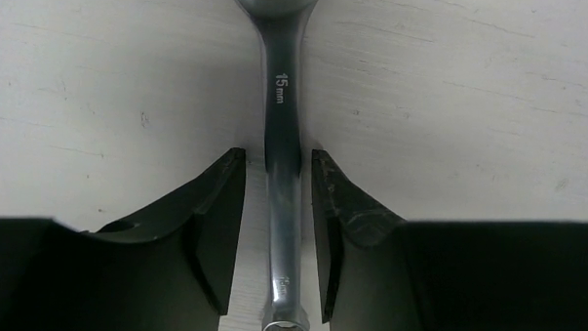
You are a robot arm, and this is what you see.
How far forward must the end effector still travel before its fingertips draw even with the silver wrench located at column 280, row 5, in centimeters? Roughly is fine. Around 2 cm to go.
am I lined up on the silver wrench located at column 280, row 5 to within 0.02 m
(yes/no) No
